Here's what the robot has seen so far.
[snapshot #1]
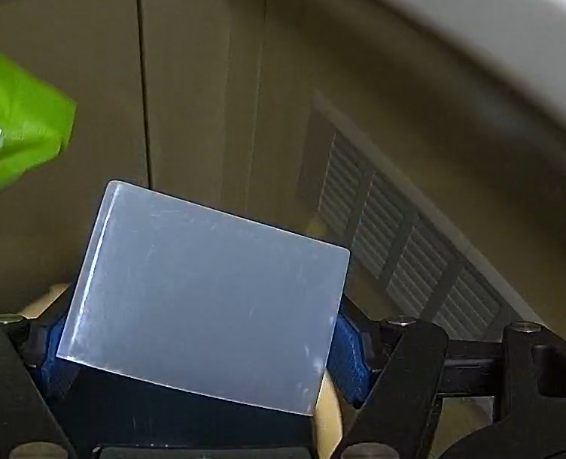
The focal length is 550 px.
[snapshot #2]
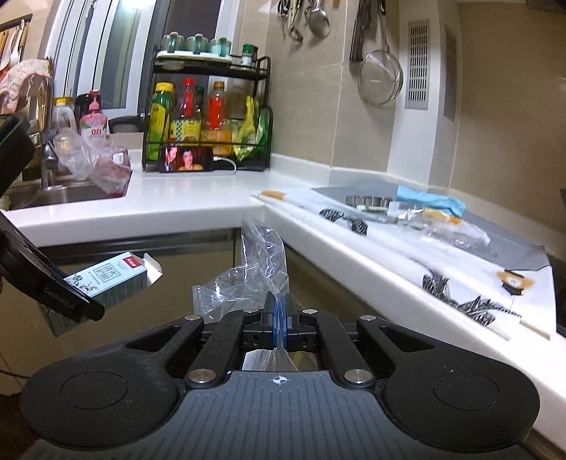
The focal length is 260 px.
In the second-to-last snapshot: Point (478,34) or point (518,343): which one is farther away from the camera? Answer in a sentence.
From the camera's viewpoint, the farther of point (478,34) and point (518,343) is point (478,34).
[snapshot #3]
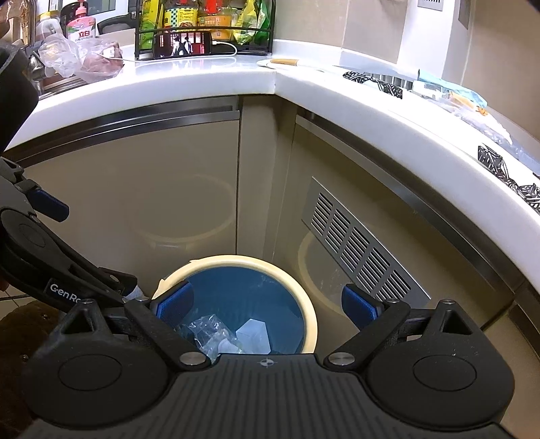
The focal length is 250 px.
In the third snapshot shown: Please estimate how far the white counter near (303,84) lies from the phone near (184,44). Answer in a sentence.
Measured in 3D, the distance from the white counter near (303,84) to the phone near (184,44) is 46.9 cm.
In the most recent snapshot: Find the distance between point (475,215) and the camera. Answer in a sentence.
Along the camera's viewing axis, point (475,215) is 14.4 cm out.
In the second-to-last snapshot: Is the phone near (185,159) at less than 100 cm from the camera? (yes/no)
Yes.
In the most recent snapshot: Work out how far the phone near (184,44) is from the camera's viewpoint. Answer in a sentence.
Along the camera's viewing axis, the phone near (184,44) is 51.6 cm out.
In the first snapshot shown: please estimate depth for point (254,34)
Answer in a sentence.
Point (254,34) has a depth from the camera of 38.0 cm.
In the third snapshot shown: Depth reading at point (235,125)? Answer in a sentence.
The estimated depth of point (235,125) from the camera is 38.1 cm.
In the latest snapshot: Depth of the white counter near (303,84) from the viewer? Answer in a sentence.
The distance between the lens and the white counter near (303,84) is 28.0 cm.
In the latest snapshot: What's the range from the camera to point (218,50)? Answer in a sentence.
From where the picture was taken, point (218,50) is about 57.3 cm away.
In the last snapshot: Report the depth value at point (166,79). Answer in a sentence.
The depth of point (166,79) is 26.7 cm.
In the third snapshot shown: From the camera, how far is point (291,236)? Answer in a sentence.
The z-distance from the camera to point (291,236) is 47.9 cm.
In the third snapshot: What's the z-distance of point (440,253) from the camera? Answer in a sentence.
Point (440,253) appears at a camera distance of 20.3 cm.
